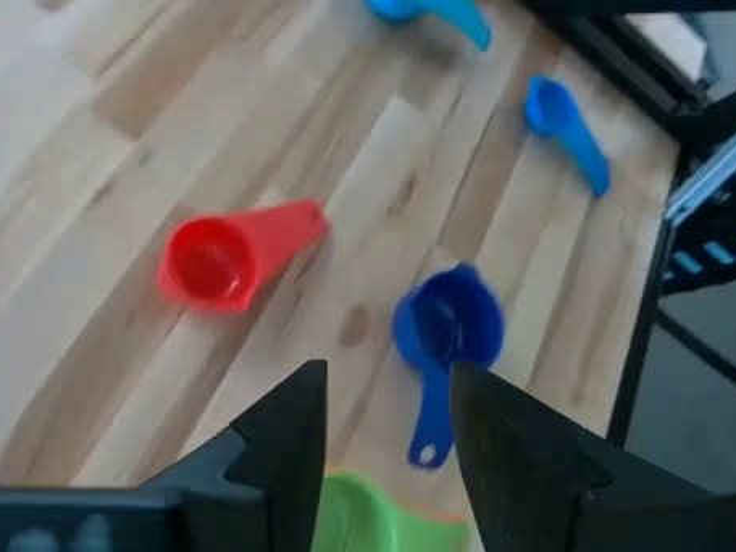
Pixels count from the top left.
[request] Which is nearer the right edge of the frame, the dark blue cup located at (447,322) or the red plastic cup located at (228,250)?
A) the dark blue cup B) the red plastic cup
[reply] A) the dark blue cup
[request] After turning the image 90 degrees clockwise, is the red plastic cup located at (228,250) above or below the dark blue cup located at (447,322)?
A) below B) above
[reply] B) above
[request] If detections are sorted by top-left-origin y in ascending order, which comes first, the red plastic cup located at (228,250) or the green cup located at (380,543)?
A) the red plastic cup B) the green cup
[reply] A) the red plastic cup
